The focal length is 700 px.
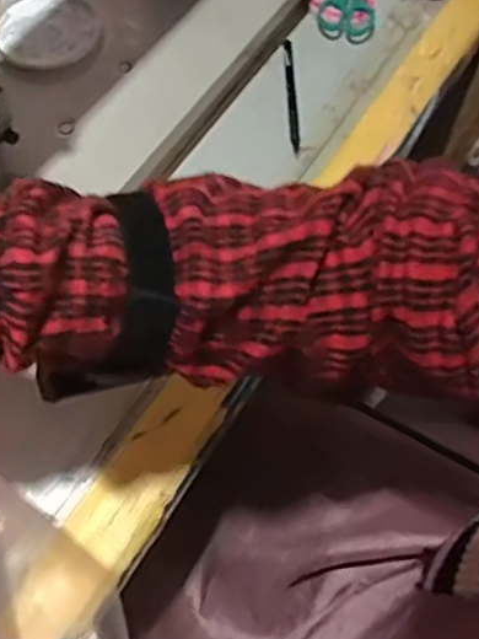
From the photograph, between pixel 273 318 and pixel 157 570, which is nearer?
pixel 273 318

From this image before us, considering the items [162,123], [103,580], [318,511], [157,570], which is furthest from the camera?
[157,570]

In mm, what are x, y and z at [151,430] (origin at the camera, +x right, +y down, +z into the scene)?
(-61, 75, 491)

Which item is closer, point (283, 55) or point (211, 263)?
point (211, 263)

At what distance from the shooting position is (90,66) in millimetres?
547

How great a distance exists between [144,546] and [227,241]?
0.256m

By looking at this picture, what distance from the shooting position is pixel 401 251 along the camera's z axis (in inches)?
11.90

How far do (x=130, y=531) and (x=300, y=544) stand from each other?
0.478 feet

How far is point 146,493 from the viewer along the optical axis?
1.572 feet

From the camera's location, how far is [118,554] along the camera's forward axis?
0.466 meters

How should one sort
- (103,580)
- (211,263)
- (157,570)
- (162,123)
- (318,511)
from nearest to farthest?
(211,263)
(103,580)
(162,123)
(318,511)
(157,570)

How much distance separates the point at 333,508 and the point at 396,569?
0.203 feet

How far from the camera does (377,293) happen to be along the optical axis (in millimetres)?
304

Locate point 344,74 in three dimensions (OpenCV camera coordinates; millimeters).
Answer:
(96, -225, 630)

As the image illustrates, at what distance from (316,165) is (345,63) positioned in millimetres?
118

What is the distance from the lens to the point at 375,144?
1.996 feet

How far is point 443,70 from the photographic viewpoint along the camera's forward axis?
25.21 inches

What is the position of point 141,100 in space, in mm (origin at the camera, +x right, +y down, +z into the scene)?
(-76, -171, 524)

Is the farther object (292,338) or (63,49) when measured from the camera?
(63,49)

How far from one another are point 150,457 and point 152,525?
0.142 ft

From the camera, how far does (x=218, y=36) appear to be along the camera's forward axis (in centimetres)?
56.3

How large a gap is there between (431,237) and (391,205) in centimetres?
2.3

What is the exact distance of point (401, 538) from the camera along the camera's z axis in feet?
1.713
